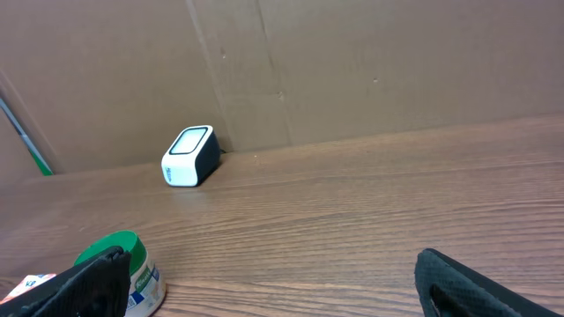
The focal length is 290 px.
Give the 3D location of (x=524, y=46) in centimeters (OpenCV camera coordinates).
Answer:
(40.9, -18.5, 47.2)

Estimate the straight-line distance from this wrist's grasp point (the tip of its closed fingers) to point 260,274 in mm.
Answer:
263

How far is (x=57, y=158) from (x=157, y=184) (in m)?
0.53

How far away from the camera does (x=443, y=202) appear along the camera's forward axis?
37.1 cm

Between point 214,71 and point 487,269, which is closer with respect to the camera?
point 487,269

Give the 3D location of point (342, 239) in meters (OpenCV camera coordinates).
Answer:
(0.078, 0.103, 0.355)

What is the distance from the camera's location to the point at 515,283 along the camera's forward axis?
0.842ft

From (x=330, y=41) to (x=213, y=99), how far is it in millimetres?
287

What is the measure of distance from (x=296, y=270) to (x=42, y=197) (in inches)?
29.67

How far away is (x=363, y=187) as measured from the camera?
1.455 feet

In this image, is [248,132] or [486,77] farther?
[248,132]

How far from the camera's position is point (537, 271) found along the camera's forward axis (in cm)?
26.2

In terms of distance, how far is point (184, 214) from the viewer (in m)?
0.50

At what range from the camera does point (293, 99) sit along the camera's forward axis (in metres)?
0.61

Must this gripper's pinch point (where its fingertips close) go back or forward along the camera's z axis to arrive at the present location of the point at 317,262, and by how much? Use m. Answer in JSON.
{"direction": "forward", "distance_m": 0.236}

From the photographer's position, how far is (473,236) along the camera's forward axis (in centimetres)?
31.2

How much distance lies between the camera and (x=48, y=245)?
510 mm

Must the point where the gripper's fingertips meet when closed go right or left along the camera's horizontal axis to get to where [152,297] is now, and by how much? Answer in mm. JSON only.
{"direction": "left", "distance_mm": 139}

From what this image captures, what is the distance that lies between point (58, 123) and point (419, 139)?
970 mm

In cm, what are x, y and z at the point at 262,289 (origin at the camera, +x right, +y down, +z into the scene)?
(-1.9, 14.6, 31.6)

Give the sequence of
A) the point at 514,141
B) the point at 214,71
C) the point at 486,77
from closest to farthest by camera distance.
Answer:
the point at 514,141
the point at 486,77
the point at 214,71

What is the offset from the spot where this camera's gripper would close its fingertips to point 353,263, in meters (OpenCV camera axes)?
(0.083, 0.084, 0.223)

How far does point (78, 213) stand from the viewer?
59.7cm

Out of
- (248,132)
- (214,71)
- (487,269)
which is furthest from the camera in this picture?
(248,132)

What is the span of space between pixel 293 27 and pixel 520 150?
430mm

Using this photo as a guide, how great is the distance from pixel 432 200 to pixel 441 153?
0.14 m

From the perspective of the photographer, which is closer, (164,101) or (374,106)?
(374,106)
